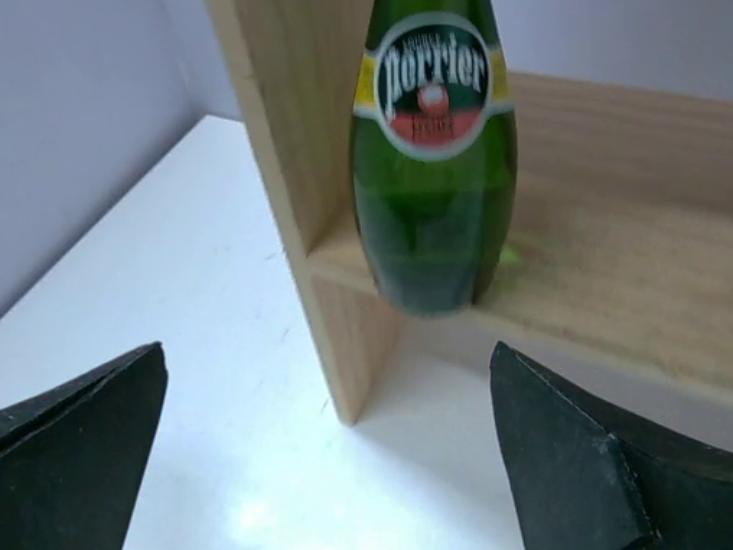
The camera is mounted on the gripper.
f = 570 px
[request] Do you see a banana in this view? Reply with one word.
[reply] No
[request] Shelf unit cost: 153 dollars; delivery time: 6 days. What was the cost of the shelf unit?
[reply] 153 dollars
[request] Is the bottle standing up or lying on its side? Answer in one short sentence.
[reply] The bottle is standing upright.
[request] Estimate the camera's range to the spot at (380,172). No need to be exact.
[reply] 0.21 metres.
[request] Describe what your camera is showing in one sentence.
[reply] A green Perrier bottle stands at the edge of a light wooden shelf above a white surface, with two dark gripper fingers in the foreground.
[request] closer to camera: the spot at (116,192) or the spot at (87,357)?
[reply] The spot at (87,357).
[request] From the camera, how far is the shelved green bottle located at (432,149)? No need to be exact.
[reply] 0.19 metres.
